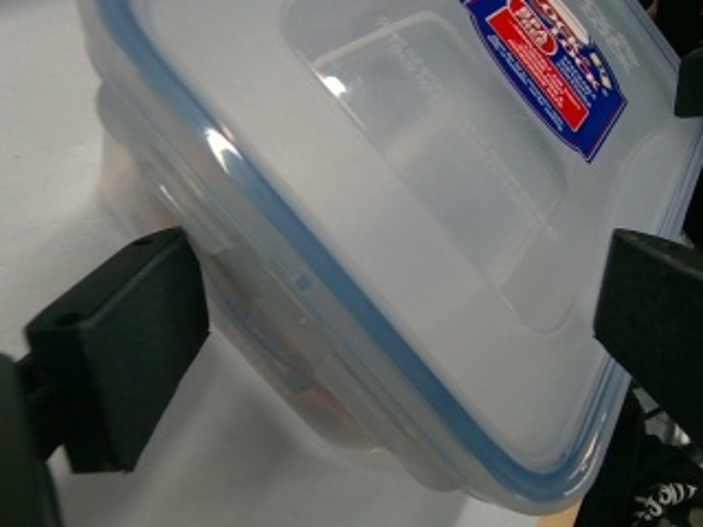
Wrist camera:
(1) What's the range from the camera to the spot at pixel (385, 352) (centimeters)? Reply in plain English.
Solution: The range from the camera to the spot at pixel (385, 352) is 7.8 cm.
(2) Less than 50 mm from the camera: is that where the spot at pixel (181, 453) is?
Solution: Nope
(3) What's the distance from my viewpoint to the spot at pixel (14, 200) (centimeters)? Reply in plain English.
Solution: The spot at pixel (14, 200) appears at a camera distance of 11.8 cm.
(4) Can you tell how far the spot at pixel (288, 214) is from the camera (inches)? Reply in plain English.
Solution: The spot at pixel (288, 214) has a depth from the camera of 3.0 in.
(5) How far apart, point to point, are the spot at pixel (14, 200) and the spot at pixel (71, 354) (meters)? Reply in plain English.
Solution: The real-world distance between the spot at pixel (14, 200) and the spot at pixel (71, 354) is approximately 0.075 m.
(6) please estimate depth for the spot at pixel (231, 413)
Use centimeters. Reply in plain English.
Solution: From the viewpoint of this photo, the spot at pixel (231, 413) is 12.4 cm away.
